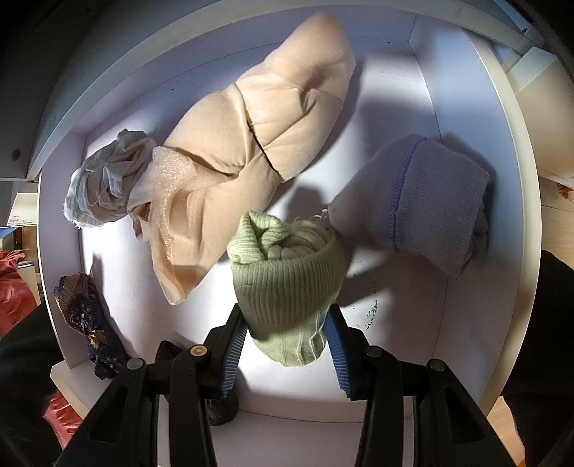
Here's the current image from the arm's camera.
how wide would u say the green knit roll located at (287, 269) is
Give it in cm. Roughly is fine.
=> 5
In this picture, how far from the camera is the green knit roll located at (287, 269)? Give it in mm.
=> 90
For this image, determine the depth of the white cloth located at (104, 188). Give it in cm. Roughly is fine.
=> 12
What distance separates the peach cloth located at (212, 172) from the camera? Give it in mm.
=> 99
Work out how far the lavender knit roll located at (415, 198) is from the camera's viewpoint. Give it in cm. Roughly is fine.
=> 9
